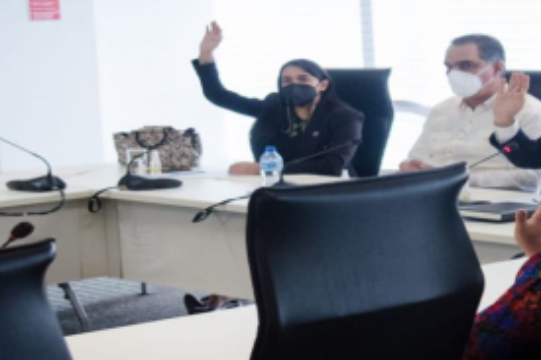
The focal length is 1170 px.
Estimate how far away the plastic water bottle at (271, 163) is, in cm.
441.6
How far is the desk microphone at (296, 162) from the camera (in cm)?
454.7
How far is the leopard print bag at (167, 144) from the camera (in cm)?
487.9
